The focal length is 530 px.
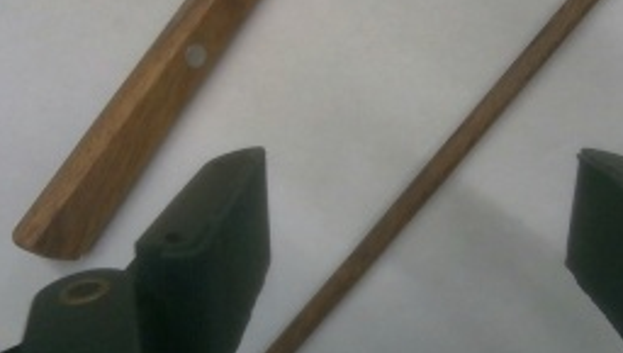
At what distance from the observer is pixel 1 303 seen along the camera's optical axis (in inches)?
5.85

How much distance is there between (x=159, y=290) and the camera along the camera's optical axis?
0.071 m

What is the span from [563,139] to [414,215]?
43 millimetres

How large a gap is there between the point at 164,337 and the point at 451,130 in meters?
0.091

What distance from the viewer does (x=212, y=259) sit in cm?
7.4

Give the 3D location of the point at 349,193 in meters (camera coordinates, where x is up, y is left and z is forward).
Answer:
(-0.004, -0.010, 0.138)

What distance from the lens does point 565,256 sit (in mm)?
123

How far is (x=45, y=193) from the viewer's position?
135 mm

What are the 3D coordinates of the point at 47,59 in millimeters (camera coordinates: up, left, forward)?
(33, 74, 156)

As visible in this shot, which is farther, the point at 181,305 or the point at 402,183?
the point at 402,183

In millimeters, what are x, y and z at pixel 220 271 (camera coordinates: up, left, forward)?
(-13, 12, 77)

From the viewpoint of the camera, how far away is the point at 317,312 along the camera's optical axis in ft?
0.443

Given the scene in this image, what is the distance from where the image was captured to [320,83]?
14.3 centimetres

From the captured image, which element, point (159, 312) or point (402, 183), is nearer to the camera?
point (159, 312)

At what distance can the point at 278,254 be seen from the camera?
13.9 centimetres

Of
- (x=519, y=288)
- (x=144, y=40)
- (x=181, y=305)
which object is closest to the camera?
(x=181, y=305)

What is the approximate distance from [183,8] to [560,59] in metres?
0.100

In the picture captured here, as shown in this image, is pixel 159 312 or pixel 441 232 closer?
pixel 159 312

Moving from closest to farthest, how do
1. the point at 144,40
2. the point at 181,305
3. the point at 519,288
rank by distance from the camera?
1. the point at 181,305
2. the point at 519,288
3. the point at 144,40

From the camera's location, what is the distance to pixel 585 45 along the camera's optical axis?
0.436 ft

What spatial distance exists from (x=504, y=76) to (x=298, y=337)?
0.281 ft

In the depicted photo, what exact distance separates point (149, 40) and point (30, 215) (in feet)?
0.181

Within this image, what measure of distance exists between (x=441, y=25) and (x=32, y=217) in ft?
0.371
